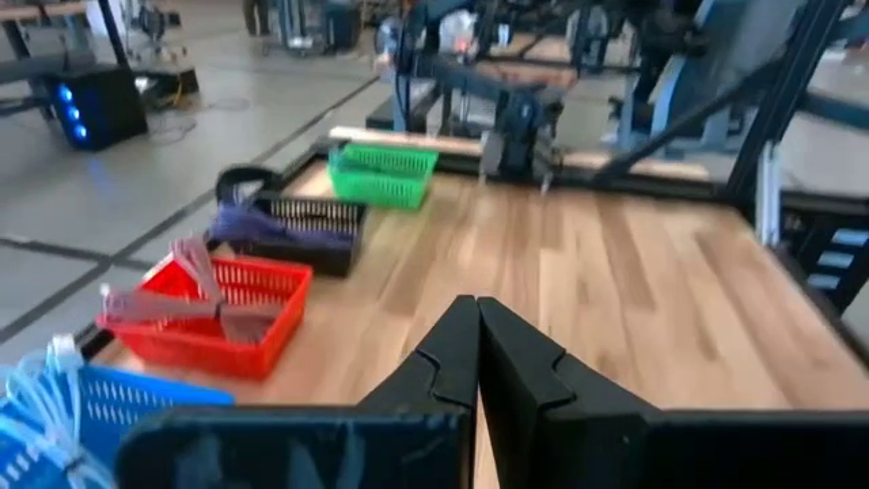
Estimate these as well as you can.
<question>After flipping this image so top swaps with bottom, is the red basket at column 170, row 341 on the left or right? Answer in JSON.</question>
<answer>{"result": "left"}</answer>
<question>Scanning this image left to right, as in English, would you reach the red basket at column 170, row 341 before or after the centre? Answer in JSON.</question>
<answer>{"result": "before"}</answer>
